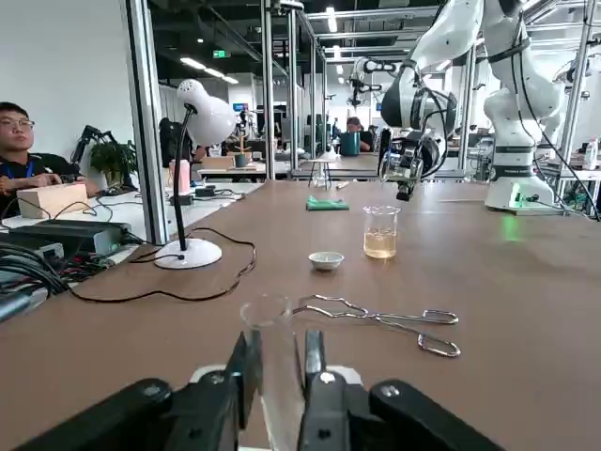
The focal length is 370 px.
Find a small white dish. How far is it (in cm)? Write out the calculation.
Position in the image: (322, 260)
Endpoints: (311, 261), (342, 261)
Span in pixels = 342 - 311 = 31 px
True span ≈ 5.8 cm
Depth = focal length × true span / span in pixels = 370 × 5.8 / 31 = 69.2 cm
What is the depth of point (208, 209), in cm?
131.6
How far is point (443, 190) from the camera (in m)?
1.636
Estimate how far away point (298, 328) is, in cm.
49.2
